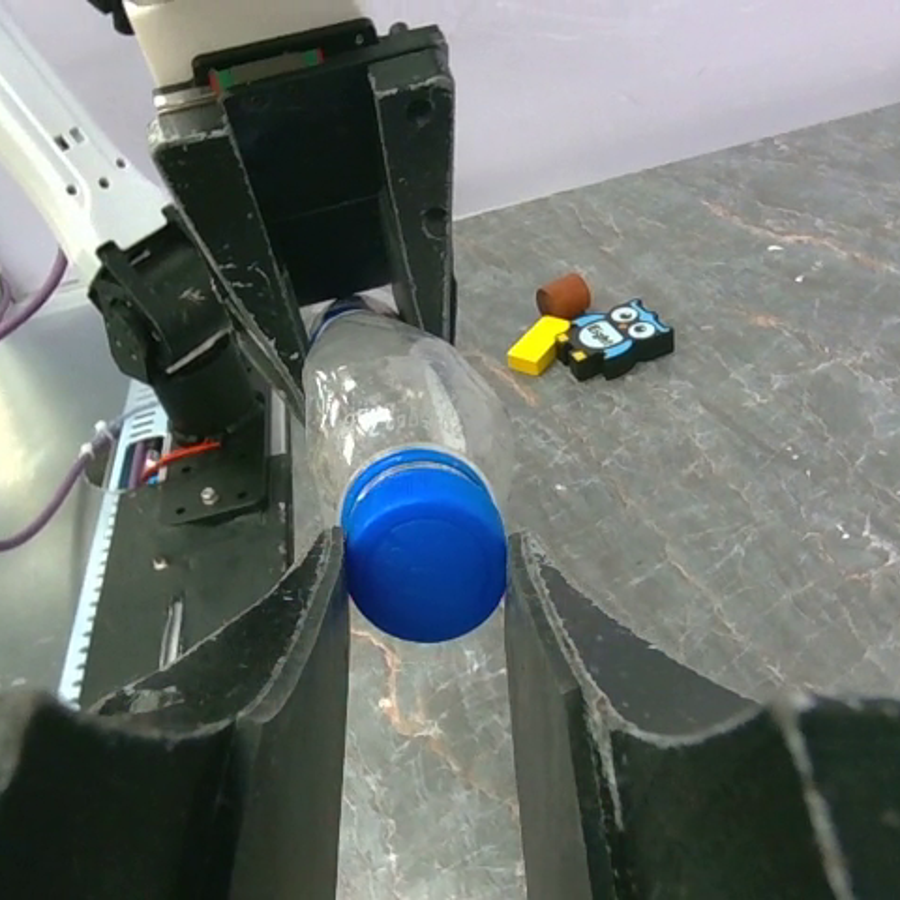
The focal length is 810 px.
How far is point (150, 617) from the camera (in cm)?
45.7
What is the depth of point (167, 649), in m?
0.43
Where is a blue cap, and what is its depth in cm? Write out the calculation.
Position in the image: (419, 514)
Opposite edges: (417, 448), (433, 641)
Span in pixels = √((433 - 417)² + (641 - 448)²) = 194 px
True span ≈ 3.5 cm
Depth = focal length × true span / span in pixels = 810 × 3.5 / 194 = 14.6 cm
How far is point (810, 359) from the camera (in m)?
0.51
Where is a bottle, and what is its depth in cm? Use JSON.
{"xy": [407, 422], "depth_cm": 17.6}
